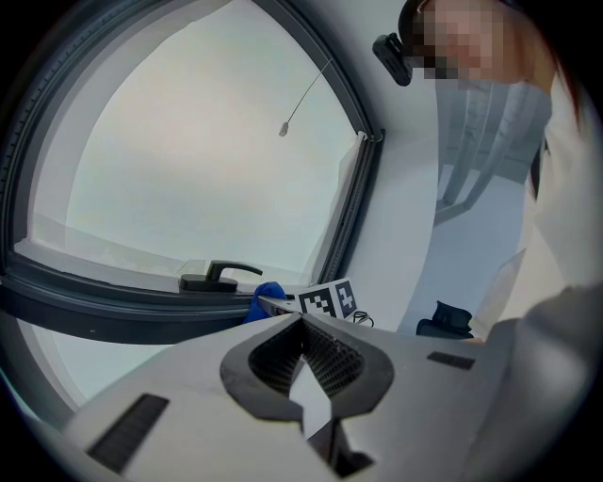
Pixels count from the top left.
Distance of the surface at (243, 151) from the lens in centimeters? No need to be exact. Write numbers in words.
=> Twenty-five centimetres
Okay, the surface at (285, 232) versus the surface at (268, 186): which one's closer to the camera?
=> The surface at (268, 186)
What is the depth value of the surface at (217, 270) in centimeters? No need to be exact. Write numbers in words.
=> Twenty-five centimetres
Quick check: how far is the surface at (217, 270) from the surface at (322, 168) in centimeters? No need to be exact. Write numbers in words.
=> Forty-three centimetres
